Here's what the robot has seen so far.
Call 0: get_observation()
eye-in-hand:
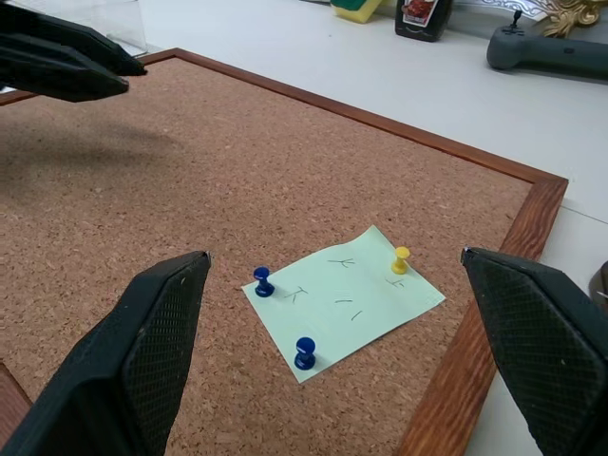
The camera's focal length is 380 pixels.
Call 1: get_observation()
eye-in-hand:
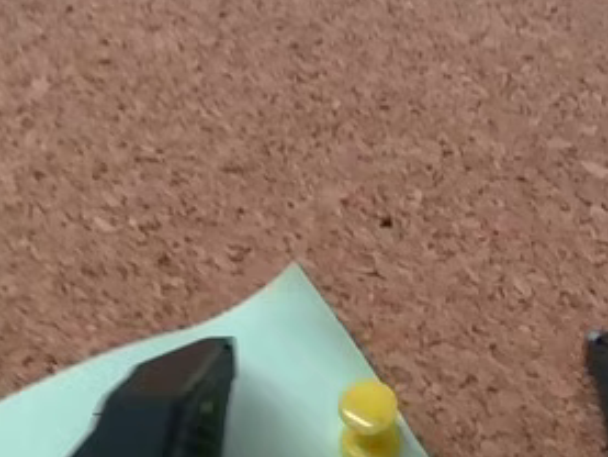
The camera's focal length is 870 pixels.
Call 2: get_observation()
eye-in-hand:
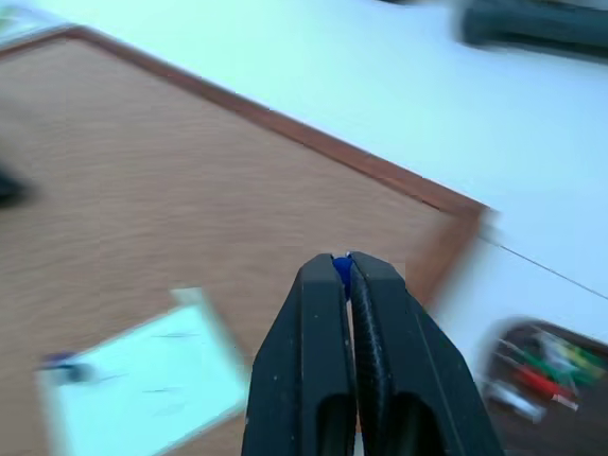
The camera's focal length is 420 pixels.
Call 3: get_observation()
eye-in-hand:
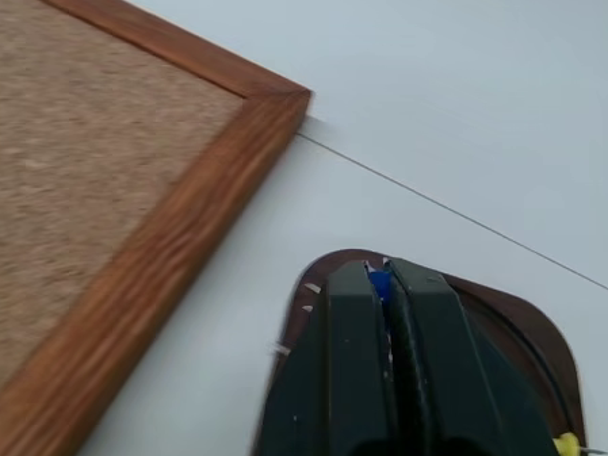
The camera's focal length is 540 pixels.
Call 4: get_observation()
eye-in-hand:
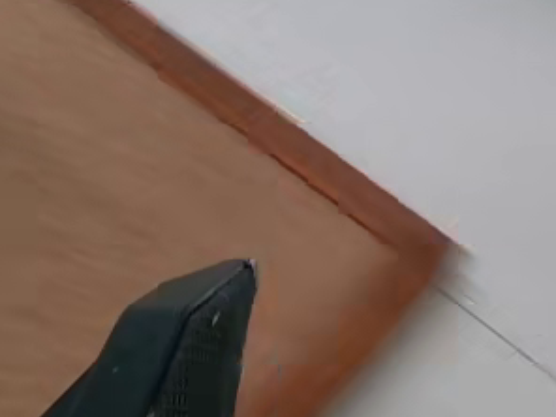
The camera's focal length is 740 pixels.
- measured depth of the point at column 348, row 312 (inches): 8.5
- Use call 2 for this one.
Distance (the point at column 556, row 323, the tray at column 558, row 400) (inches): 1.8
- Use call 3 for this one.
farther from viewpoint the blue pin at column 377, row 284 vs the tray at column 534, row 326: tray
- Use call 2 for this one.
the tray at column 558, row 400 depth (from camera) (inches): 6.1
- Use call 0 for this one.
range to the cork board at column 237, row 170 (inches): 9.2
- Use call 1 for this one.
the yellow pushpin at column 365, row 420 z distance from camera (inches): 3.8
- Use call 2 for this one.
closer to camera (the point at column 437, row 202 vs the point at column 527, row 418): point at column 527, row 418
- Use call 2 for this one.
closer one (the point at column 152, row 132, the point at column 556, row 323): point at column 556, row 323
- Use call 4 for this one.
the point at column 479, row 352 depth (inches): 9.1
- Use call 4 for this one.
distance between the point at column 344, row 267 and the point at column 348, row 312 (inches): 0.7
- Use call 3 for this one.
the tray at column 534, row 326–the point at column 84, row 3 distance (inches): 7.7
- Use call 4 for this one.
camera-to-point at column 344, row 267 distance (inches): 9.0
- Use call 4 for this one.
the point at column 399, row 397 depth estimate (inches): 8.5
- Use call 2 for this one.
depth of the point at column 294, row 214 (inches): 8.6
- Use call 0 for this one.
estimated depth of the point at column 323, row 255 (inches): 7.1
